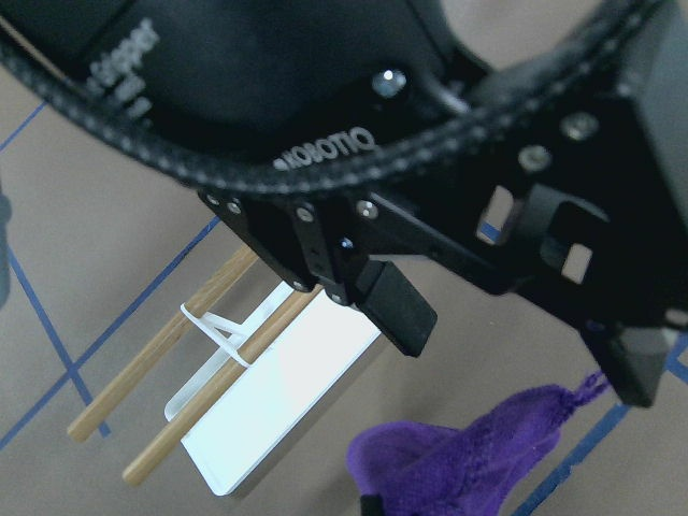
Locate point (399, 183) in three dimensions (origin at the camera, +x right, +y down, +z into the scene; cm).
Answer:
(1.4, -1.9, 12.6)

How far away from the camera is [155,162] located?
0.103 metres

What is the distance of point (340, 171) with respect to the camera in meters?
0.105

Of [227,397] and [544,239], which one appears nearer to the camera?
[544,239]

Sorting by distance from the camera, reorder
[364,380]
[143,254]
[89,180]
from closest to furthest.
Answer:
1. [364,380]
2. [143,254]
3. [89,180]

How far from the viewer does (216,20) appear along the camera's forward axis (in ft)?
0.310

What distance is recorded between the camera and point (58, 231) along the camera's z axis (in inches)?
24.96

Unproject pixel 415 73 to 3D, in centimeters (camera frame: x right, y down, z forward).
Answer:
(1.4, -3.6, 9.9)

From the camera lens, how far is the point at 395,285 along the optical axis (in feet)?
0.712

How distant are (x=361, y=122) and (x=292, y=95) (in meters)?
0.016

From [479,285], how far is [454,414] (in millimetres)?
293

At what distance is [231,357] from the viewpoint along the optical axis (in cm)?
36.7

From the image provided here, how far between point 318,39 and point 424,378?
0.357m

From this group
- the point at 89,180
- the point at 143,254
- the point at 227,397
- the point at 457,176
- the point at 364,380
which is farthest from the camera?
the point at 89,180

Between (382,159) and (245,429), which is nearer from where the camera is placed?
(382,159)

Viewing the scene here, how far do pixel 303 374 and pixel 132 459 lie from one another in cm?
19.5

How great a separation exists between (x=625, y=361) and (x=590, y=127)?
75 mm

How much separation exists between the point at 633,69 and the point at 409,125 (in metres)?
0.041

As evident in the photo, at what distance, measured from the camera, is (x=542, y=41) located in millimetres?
487

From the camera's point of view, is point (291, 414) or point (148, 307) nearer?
point (291, 414)

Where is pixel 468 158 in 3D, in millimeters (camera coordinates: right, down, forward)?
(29, -23, 116)

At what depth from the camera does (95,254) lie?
597 mm

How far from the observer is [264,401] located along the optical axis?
0.456 metres
